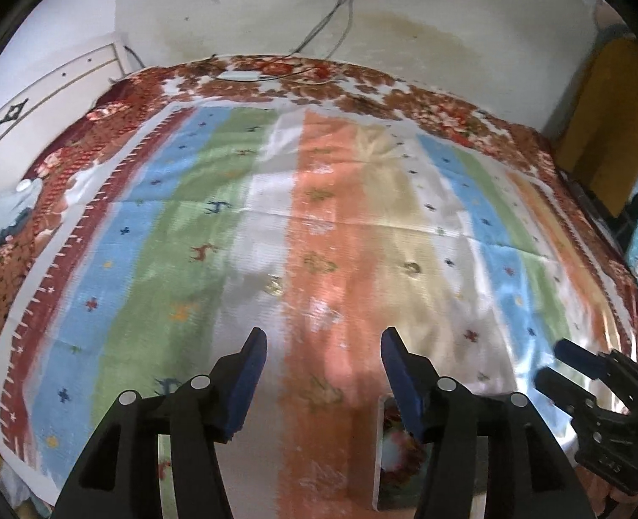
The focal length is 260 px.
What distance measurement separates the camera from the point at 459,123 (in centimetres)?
75.9

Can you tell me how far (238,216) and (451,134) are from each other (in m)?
0.737

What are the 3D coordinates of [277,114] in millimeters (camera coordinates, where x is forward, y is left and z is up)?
(554, 100, 351)

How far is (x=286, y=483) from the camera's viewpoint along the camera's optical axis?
15.3 cm

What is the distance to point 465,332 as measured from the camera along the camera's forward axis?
279 mm

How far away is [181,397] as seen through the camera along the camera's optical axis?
6.5cm

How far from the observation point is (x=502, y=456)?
4.3 centimetres

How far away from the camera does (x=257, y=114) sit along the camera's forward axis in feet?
1.788

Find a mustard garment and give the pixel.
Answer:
(606, 118)

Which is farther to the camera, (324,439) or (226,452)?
(324,439)

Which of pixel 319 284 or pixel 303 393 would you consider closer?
pixel 303 393

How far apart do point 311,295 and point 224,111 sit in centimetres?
54.2

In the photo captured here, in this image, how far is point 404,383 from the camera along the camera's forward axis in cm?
8.1

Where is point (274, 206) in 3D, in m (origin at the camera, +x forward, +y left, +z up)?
(0.358, 0.063, 0.075)

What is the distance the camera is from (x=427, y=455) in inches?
7.04

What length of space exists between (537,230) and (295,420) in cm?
68.5

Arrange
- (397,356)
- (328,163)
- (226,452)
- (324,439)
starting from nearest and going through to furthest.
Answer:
(397,356) → (226,452) → (324,439) → (328,163)

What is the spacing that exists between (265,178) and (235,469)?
384 mm
